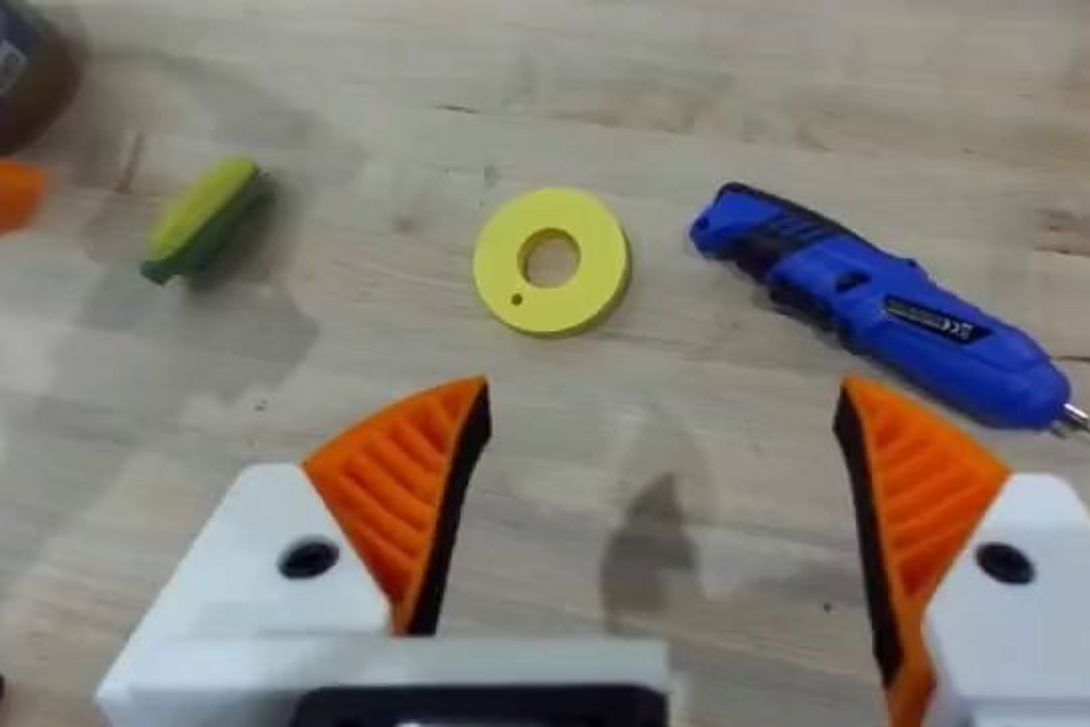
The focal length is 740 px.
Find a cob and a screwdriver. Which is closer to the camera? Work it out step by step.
Cob: at (202, 219), depth ~ 44.3 cm
Screwdriver: at (893, 314), depth ~ 36.9 cm
Depths: 36.9 < 44.3
Closer: screwdriver
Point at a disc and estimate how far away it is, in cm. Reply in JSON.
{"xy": [552, 259], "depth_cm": 44.1}
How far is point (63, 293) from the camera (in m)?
0.472
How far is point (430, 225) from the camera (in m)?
0.459
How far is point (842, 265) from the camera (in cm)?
38.1
